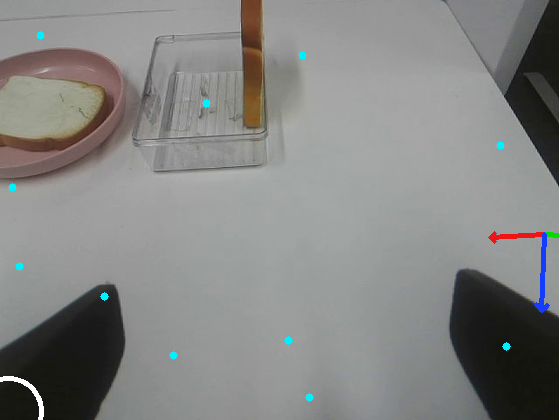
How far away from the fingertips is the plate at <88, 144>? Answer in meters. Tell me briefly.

Around 0.398 m to the plate at <88, 144>.

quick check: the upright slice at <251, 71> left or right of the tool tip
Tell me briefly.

Left, no doubt.

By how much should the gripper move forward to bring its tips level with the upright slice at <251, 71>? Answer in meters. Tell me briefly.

That'd be 0.351 m.

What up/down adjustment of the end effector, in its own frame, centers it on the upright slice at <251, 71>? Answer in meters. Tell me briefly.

0.031 m up in the tool frame.

